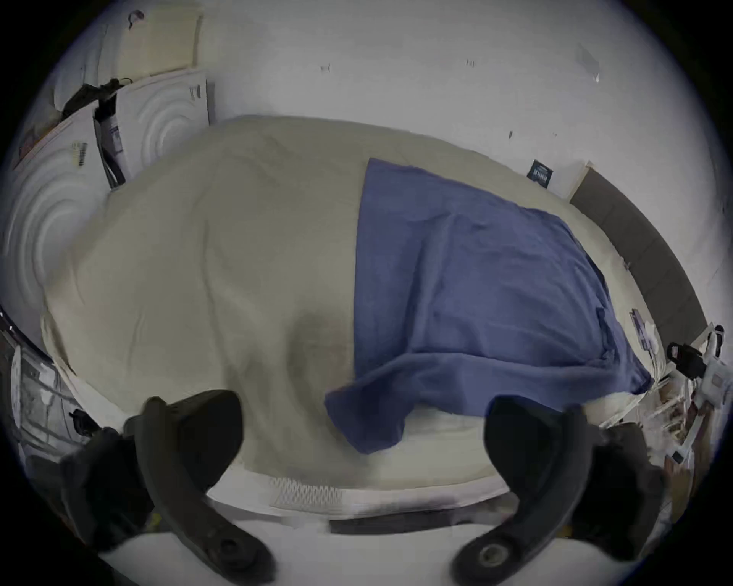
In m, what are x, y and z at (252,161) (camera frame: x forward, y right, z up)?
(0.349, -0.233, 0.272)

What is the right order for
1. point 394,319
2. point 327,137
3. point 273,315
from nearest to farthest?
1. point 273,315
2. point 394,319
3. point 327,137

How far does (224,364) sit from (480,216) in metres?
0.41

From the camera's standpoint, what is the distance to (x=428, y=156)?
1.734 feet

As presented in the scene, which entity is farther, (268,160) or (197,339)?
(268,160)

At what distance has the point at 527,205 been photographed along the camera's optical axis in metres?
0.49

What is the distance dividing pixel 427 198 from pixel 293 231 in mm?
230

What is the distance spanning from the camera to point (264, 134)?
0.48m

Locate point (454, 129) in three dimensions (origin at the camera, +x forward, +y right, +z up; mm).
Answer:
(812, 435, 819)

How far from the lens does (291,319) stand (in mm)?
173

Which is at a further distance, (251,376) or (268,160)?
(268,160)

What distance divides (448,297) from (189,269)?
0.28m

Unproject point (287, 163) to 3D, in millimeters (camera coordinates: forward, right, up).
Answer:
(350, -152, 251)

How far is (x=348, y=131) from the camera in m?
0.59

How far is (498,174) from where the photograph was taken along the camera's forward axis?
63.2cm

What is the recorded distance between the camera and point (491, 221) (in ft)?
1.07

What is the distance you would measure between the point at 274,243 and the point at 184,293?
0.11 metres

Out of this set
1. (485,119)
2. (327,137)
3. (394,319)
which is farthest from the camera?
(485,119)

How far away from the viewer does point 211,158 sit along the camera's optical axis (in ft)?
1.17

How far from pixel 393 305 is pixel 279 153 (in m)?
0.42

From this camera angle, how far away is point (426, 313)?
0.656 ft

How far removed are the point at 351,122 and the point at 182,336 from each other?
1.02 m

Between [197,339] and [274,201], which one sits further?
[274,201]
